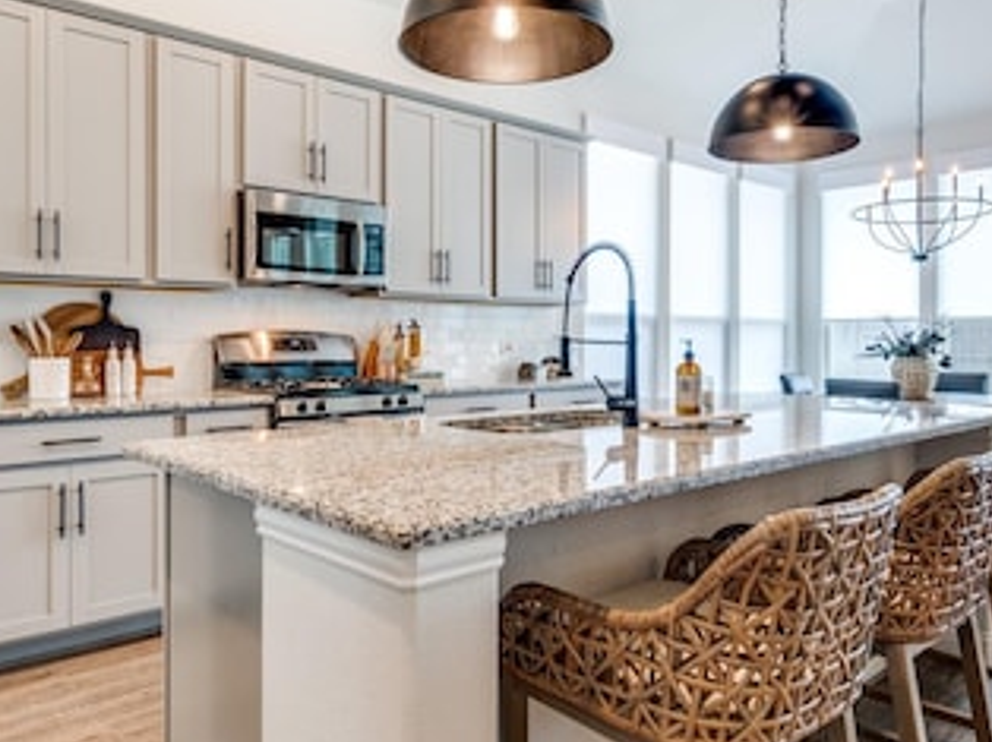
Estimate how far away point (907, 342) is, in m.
3.62
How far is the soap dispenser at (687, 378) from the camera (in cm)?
250.8
